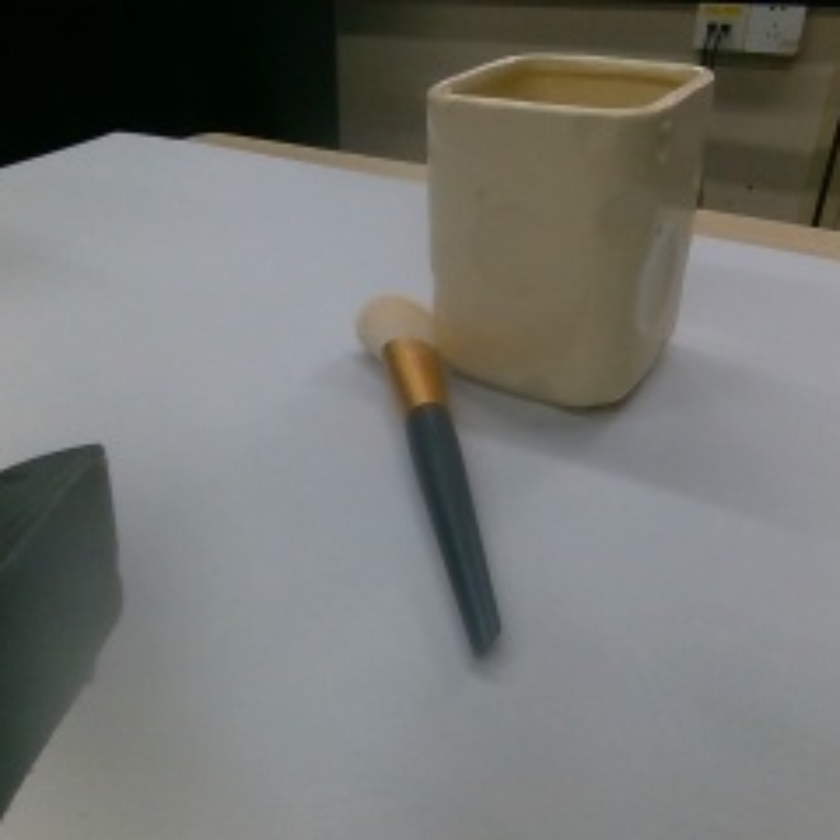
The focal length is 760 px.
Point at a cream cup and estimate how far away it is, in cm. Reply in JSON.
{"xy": [568, 229], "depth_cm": 24.0}
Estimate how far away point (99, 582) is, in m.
0.084
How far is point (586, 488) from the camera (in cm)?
24.8
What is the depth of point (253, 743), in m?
0.179
